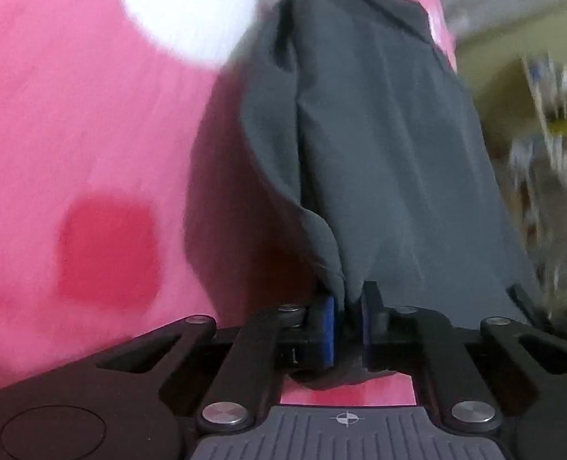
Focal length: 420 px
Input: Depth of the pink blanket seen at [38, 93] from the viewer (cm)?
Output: 13.8 centimeters
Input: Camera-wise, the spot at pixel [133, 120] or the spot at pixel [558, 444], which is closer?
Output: The spot at pixel [558, 444]
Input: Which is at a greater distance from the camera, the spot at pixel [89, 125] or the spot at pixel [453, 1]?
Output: The spot at pixel [453, 1]
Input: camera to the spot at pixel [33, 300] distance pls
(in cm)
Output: 12.7 centimeters
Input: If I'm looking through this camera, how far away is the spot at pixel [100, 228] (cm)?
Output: 15.2 centimeters
